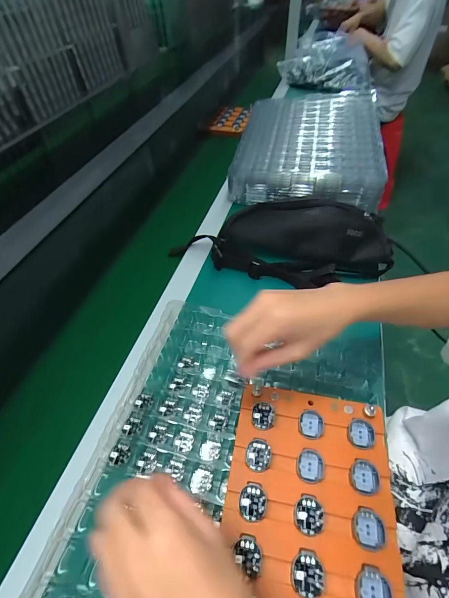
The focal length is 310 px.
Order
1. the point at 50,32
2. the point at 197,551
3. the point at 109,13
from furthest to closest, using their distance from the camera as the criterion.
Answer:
the point at 109,13 > the point at 50,32 > the point at 197,551

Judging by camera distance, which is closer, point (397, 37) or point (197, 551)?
point (197, 551)

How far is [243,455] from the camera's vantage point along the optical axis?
309 millimetres

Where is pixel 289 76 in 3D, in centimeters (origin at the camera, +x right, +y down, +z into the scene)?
(26.3, -89.4, 124.0)

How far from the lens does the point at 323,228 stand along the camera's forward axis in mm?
504

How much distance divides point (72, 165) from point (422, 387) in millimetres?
1544

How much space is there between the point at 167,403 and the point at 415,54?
1.789 metres

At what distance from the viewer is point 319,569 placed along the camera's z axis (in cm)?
24.9

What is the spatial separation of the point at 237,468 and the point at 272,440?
0.146 feet

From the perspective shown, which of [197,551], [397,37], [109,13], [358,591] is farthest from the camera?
[397,37]

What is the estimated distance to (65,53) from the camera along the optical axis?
3.464ft

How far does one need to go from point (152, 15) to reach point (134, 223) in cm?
86.7

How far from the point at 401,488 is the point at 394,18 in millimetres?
1931

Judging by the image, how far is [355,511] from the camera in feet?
0.904

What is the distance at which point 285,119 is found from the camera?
0.741m

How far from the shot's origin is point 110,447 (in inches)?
13.69

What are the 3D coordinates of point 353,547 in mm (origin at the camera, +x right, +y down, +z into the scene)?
(109, 210, 260)

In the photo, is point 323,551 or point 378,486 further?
point 378,486

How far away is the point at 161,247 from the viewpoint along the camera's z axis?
1593mm

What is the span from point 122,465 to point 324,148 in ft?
2.209

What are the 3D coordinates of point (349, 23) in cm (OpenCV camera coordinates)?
(67.1, -147.6, 165.5)

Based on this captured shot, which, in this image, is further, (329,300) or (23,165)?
(23,165)

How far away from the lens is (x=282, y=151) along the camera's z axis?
661 mm
